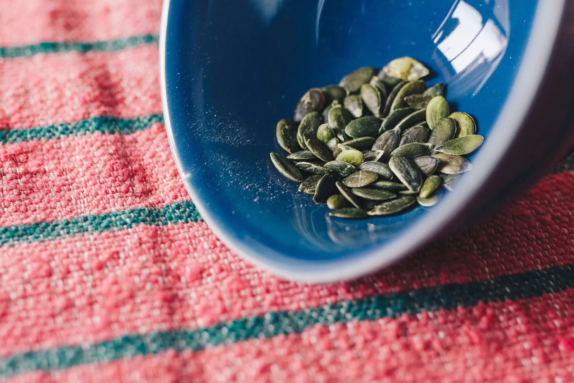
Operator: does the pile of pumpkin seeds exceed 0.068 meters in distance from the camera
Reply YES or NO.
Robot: YES.
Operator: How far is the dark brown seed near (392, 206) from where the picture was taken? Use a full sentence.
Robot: The dark brown seed near (392, 206) sits 0.147 meters from the camera.
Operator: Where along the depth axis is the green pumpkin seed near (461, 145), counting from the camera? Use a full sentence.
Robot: The distance between the camera and the green pumpkin seed near (461, 145) comes out to 0.155 meters.
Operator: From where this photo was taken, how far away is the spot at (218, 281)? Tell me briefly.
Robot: The spot at (218, 281) sits 0.146 meters from the camera.
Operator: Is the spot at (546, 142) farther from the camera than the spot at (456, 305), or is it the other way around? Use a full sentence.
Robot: Checking the spot at (546, 142) against the spot at (456, 305), the farther from the camera turns out to be the spot at (456, 305).
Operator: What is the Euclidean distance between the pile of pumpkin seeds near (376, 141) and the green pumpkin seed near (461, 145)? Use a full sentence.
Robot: The straight-line distance between the pile of pumpkin seeds near (376, 141) and the green pumpkin seed near (461, 145) is 0.022 meters.
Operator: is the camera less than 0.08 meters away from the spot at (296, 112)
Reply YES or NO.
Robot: NO.
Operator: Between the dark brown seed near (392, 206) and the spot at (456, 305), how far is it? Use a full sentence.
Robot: The vector from the spot at (456, 305) to the dark brown seed near (392, 206) has a length of 0.026 meters.
